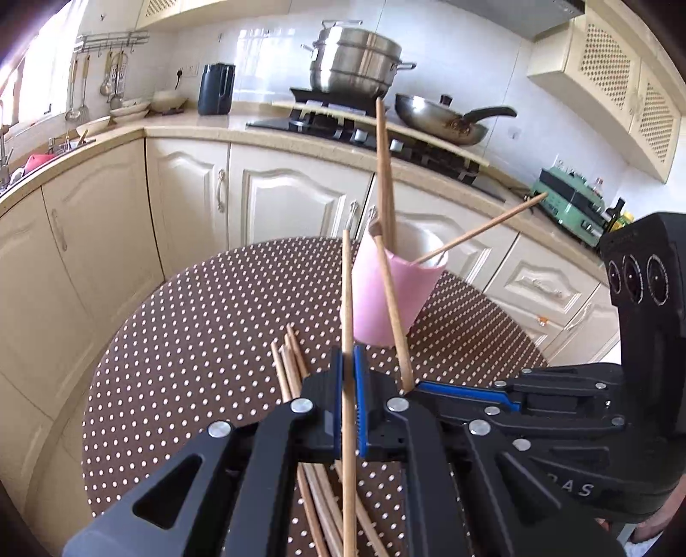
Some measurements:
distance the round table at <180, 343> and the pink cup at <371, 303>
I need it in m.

~0.176 m

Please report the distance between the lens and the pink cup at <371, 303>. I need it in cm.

~23.1 cm

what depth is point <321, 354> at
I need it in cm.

~23.2 cm

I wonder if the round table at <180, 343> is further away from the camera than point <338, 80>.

No

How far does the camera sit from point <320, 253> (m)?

~0.346 m

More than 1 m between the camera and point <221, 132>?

No

